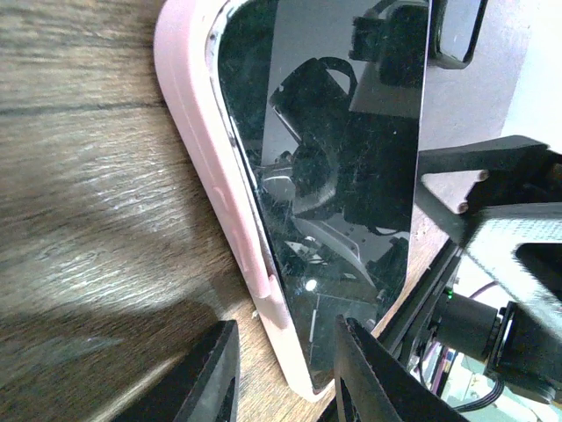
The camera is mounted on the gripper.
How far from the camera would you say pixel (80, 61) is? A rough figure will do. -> Its depth is about 5 centimeters.
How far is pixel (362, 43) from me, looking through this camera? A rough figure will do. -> That's 8 centimeters.
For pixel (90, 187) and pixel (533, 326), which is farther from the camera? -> Pixel (533, 326), by depth.
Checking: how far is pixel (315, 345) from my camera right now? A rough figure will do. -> Close to 10 centimeters.
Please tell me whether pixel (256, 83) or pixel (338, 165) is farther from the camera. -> Pixel (338, 165), it's more distant.
